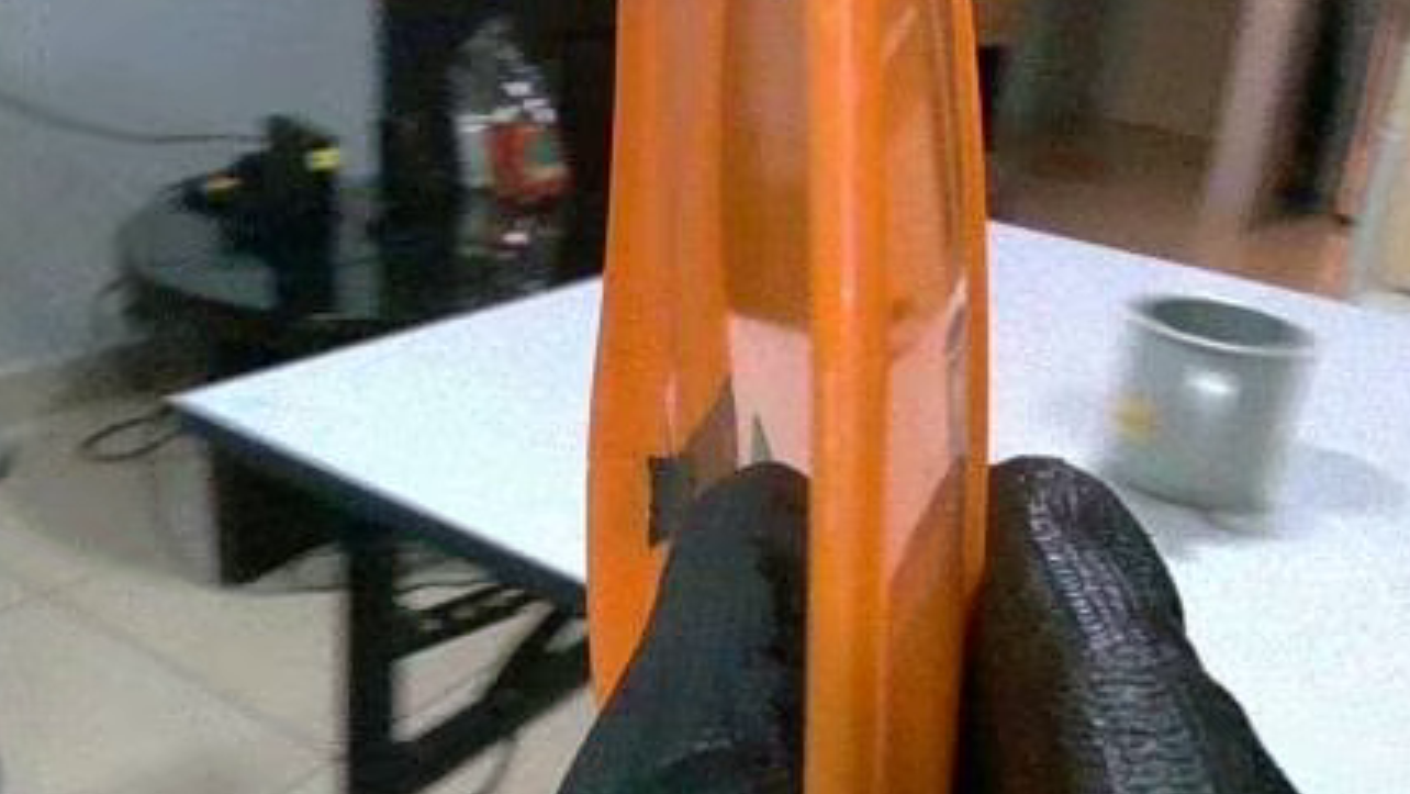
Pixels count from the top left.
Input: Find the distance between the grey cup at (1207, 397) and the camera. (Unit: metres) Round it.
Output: About 0.55 m.
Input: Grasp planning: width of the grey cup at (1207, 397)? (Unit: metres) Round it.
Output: It measures about 0.08 m.
